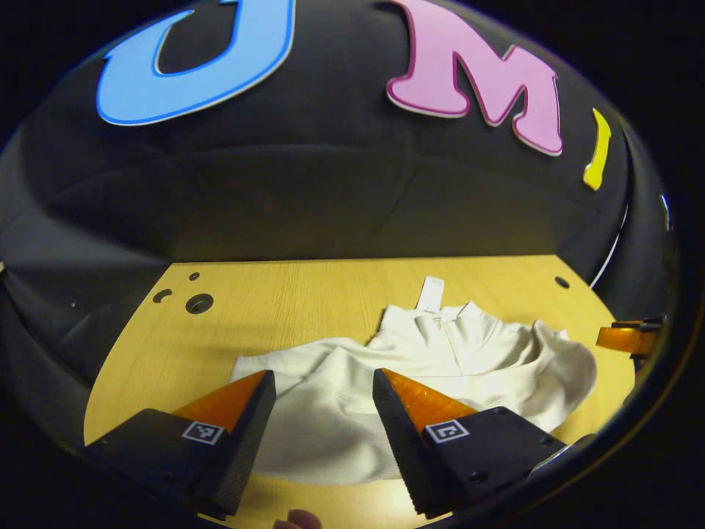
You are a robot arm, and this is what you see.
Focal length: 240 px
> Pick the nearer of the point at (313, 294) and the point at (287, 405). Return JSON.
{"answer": "point at (287, 405)"}
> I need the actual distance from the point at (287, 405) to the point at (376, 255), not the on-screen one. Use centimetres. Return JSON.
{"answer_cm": 33.8}
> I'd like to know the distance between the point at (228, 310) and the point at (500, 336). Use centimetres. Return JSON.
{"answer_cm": 45.0}
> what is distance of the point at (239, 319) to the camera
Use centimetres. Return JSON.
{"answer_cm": 32.6}
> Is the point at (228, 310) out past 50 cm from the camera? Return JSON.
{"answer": false}
